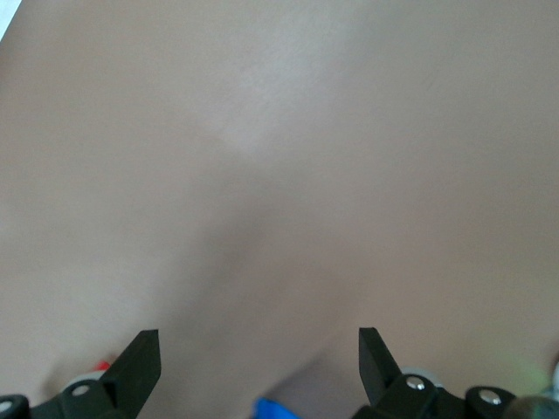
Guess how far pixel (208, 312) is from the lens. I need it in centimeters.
~51.7 cm.
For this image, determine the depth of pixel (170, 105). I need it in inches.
~17.7 in.
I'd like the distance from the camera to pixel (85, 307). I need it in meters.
~0.500 m.
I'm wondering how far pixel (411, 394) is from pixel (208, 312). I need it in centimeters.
~45.7 cm.
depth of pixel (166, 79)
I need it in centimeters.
~44.3 cm.
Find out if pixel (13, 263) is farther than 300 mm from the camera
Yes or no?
Yes.
